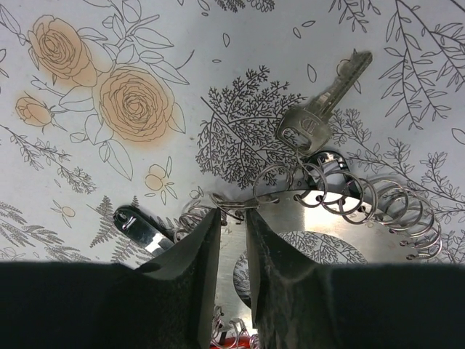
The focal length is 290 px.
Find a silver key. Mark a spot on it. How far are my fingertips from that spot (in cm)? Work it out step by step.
Where the fingertips would meet: pixel (233, 213), depth ≈ 14.9 cm
Silver key: pixel (309, 119), depth ≈ 13.4 cm
Forward = object depth - fingertip depth = 13.4 - 14.9 = -1.5 cm
Right of the fingertips ≈ 3.6 cm
Down from the fingertips ≈ -4.6 cm
Straight-line distance = sqrt(forward^2 + right^2 + down^2) = sqrt((-1.5)^2 + 3.6^2 + (-4.6)^2) = 6.0 cm
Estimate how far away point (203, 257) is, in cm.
8.6
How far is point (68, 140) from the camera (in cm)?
15.5
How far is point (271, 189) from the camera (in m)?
0.156
